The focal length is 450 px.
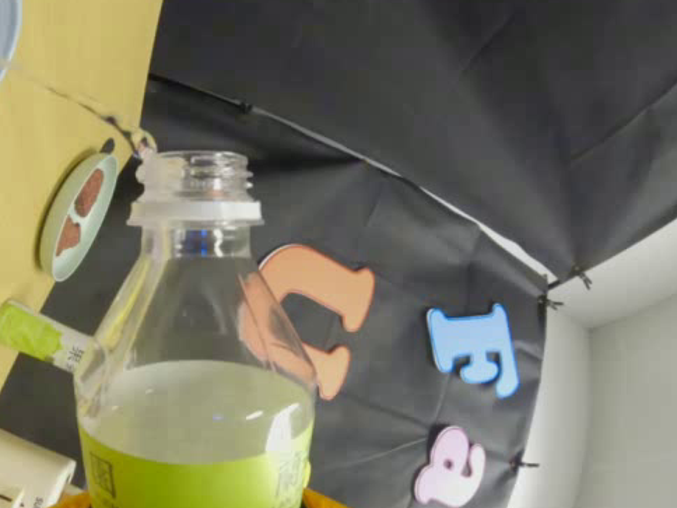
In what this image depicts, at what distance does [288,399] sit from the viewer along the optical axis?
9.0 cm

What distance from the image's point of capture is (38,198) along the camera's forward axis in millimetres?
492

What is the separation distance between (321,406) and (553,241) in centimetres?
98.2

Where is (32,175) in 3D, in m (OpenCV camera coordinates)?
(-0.344, -0.120, 0.433)

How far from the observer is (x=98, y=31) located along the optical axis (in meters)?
0.37

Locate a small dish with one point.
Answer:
(80, 216)

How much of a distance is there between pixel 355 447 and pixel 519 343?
69.2 centimetres

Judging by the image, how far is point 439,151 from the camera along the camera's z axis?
1131 millimetres

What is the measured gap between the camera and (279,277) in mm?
926

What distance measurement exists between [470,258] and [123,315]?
1288mm

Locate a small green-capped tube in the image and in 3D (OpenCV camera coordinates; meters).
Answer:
(45, 337), at (-0.330, 0.105, 0.426)

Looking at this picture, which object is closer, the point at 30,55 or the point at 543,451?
the point at 30,55

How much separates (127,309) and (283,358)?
3.6 cm

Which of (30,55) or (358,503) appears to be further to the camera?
(358,503)

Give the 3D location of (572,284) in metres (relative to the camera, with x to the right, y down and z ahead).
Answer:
(0.892, 0.088, 1.506)

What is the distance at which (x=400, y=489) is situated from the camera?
3.011 ft

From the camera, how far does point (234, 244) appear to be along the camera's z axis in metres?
0.10

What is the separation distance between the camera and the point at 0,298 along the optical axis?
19.74 inches

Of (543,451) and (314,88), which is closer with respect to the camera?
(314,88)

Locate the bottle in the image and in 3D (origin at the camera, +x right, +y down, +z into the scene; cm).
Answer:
(195, 417), at (-2.7, 3.7, 7.9)
